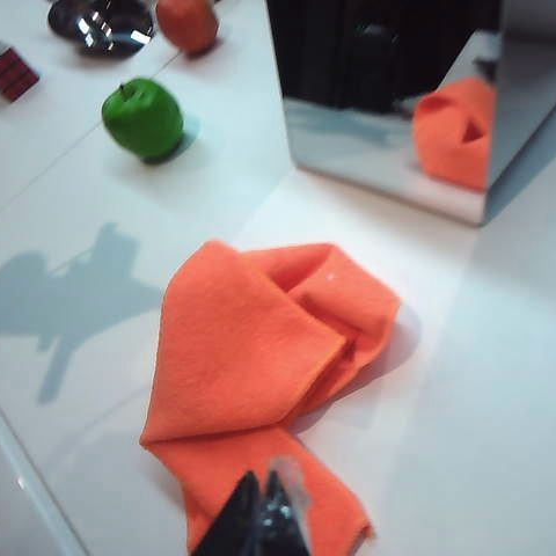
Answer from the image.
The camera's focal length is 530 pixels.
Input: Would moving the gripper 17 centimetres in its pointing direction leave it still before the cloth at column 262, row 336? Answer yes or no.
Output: yes
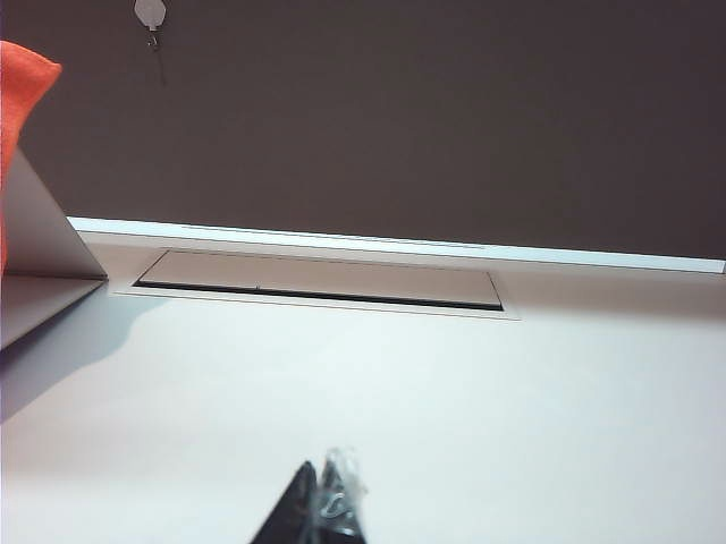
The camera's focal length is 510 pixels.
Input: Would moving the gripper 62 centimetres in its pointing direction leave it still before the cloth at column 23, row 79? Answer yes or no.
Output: no
